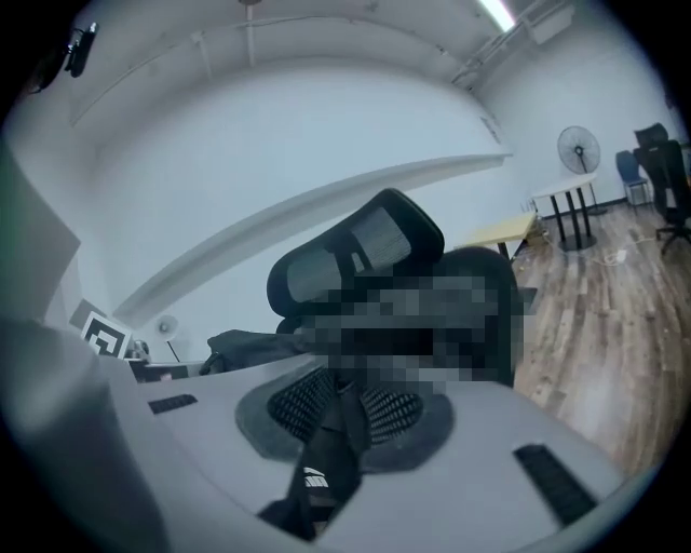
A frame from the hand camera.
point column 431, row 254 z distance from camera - 208 mm.
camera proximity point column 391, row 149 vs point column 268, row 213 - Point column 268, row 213.
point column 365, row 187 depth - 1029 mm.
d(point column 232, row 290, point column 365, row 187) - 1043 mm.
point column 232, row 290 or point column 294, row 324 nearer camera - Point column 294, row 324.
